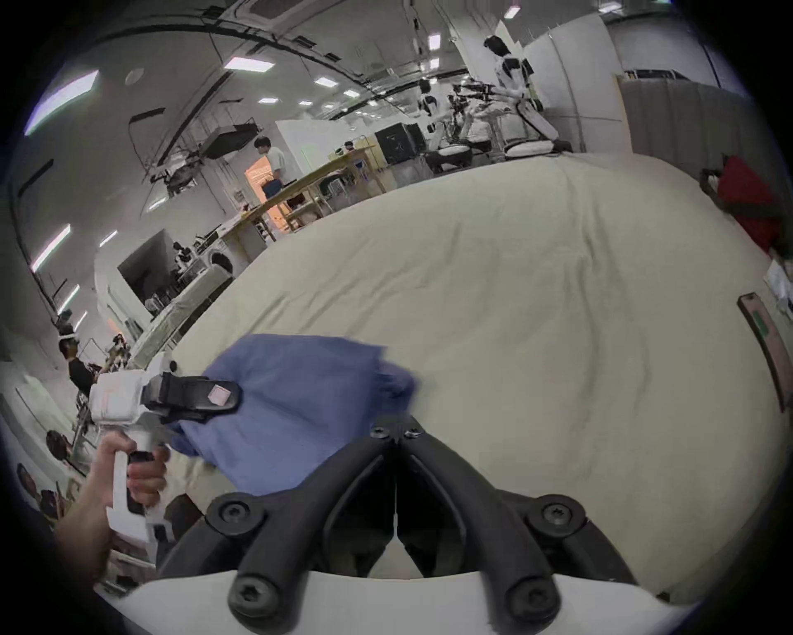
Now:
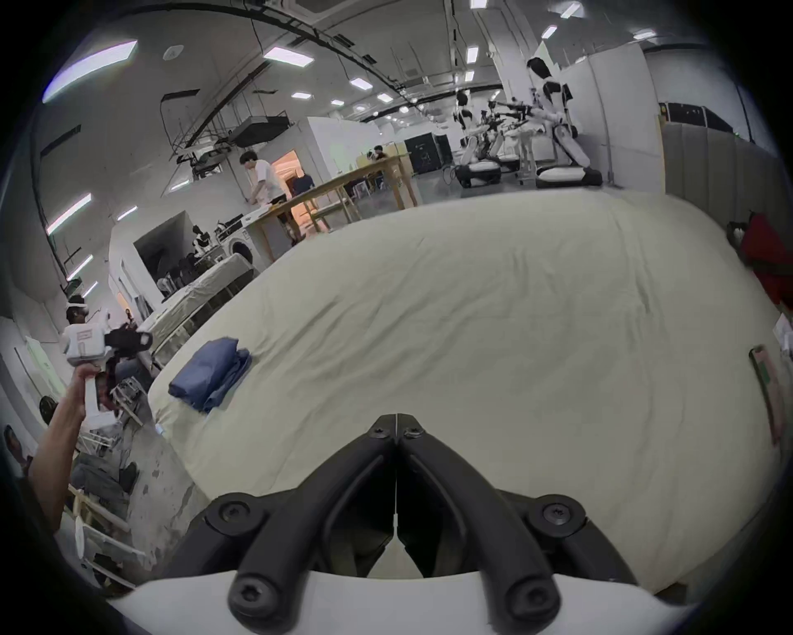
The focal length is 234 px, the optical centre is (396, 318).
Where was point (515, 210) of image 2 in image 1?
[465, 184]
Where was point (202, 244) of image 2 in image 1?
[184, 260]
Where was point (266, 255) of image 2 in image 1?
[244, 261]
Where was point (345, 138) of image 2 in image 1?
[315, 138]
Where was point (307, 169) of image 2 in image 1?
[281, 172]
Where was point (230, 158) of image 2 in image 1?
[203, 171]
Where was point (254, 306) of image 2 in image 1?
[224, 310]
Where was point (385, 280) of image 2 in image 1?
[329, 267]
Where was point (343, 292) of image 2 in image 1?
[293, 285]
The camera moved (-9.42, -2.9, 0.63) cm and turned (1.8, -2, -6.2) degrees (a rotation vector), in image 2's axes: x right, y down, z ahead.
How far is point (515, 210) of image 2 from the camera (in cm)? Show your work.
Same point in image 1: (465, 184)
Lens distortion: too large to triangulate
Estimated depth ≈ 61.5 cm
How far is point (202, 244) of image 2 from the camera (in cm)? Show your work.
Same point in image 1: (184, 260)
Lens distortion: too large to triangulate
Estimated depth ≈ 421.3 cm
